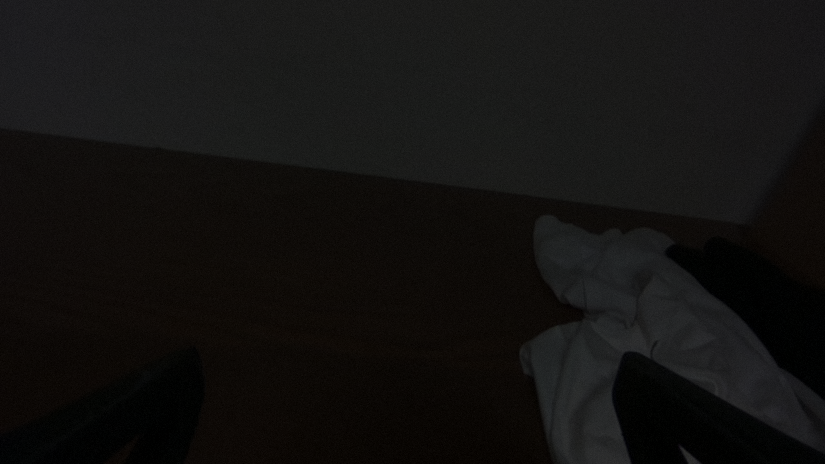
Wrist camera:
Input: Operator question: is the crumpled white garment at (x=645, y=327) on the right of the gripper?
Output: yes
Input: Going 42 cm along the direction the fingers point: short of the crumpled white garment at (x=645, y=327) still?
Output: no
